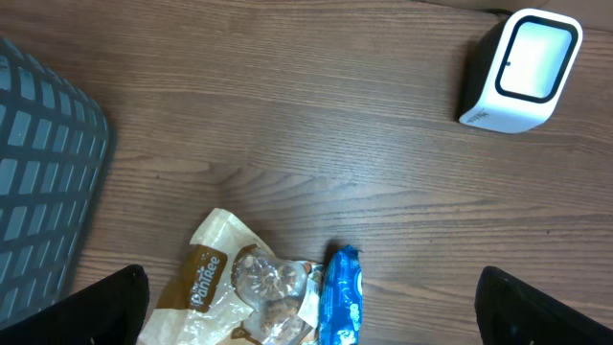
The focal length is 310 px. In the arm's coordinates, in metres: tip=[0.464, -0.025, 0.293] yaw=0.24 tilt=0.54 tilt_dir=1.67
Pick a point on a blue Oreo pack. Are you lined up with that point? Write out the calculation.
Blue Oreo pack: pixel (341, 293)
Where the gripper would land: (287, 218)
Gap right in the picture ≈ 0.062 m
Gap up in the picture ≈ -0.081 m
Picture right, in the arm's axes = (cos(yaw), sin(yaw)) = (cos(0.24), sin(0.24)) = (0.971, 0.238)
Picture up, in the arm's axes = (-sin(yaw), cos(yaw)) = (-0.238, 0.971)
Move = gap right · picture right + gap up · picture up = 0.062 · (0.971, 0.238) + (-0.081) · (-0.238, 0.971) = (0.079, -0.064) m
Goal = tip + move = (0.464, -0.025) + (0.079, -0.064) = (0.543, -0.089) m
Length of the move = √(0.079² + (-0.064)²) = 0.102 m
Lined up (within 0.02 m)? 0.102 ≥ 0.02, so no
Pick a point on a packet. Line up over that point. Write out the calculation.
Packet: pixel (239, 300)
Where the gripper would land: (287, 218)
Gap right in the picture ≈ -0.052 m
Gap up in the picture ≈ -0.090 m
Picture right, in the arm's axes = (cos(yaw), sin(yaw)) = (cos(0.24), sin(0.24)) = (0.971, 0.238)
Picture up, in the arm's axes = (-sin(yaw), cos(yaw)) = (-0.238, 0.971)
Move = gap right · picture right + gap up · picture up = -0.052 · (0.971, 0.238) + (-0.090) · (-0.238, 0.971) = (-0.029, -0.100) m
Goal = tip + move = (0.464, -0.025) + (-0.029, -0.100) = (0.435, -0.125) m
Length of the move = √((-0.029)² + (-0.100)²) = 0.104 m
Lined up before moving (within 0.02 m)? 0.104 ≥ 0.02, so no
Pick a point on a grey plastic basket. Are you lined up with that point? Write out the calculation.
Grey plastic basket: pixel (56, 133)
Where the gripper would land: (287, 218)
Gap right in the picture ≈ -0.206 m
Gap up in the picture ≈ 0.079 m
Picture right, in the arm's axes = (cos(yaw), sin(yaw)) = (cos(0.24), sin(0.24)) = (0.971, 0.238)
Picture up, in the arm's axes = (-sin(yaw), cos(yaw)) = (-0.238, 0.971)
Move = gap right · picture right + gap up · picture up = -0.206 · (0.971, 0.238) + 0.079 · (-0.238, 0.971) = (-0.219, 0.028) m
Goal = tip + move = (0.464, -0.025) + (-0.219, 0.028) = (0.245, 0.003) m
Length of the move = √((-0.219)² + 0.028²) = 0.221 m
Lined up (within 0.02 m)? 0.221 ≥ 0.02, so no
